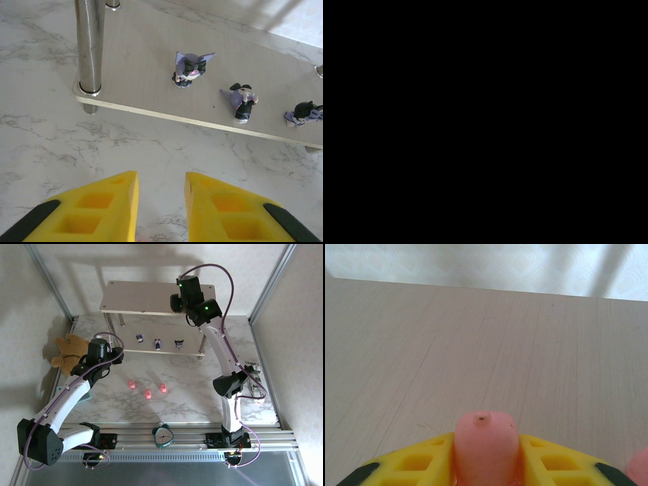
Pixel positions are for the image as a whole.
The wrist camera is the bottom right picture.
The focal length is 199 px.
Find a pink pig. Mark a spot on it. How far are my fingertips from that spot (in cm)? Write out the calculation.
Where the fingertips would meet: at (487, 443), depth ≈ 9.3 cm
Pink pig: at (486, 445), depth ≈ 7.4 cm
Ahead = object depth − fingertip depth = 7.4 − 9.3 = -1.9 cm
Right of the fingertips ≈ 0.0 cm
Down from the fingertips ≈ -0.6 cm
Total distance = √(ahead² + right² + down²) = √((-1.9)² + 0.0² + (-0.6)²) = 2.0 cm
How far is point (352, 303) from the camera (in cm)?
20.6
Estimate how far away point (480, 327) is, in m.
0.167
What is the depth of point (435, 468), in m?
0.061
